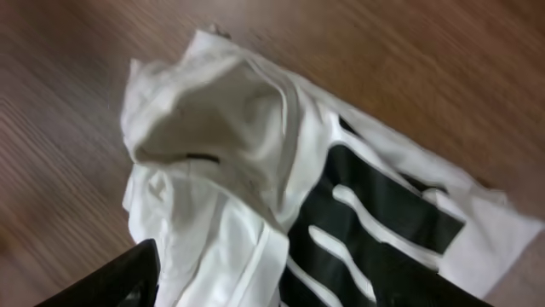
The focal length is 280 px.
Input: Give me the depth of the point at x=438, y=282.
Output: About 0.064m
Input: Using depth, how far is the point at x=262, y=58 from the point at x=310, y=256?
Output: About 0.136m
Input: Given the point at x=406, y=13 and the point at x=310, y=256, return the one farther from the camera.
Output: The point at x=310, y=256
Input: What's the 3D distance the point at x=406, y=13 to the point at x=129, y=289?
Output: About 0.187m
Input: Range to the point at x=129, y=289?
Output: About 0.074m
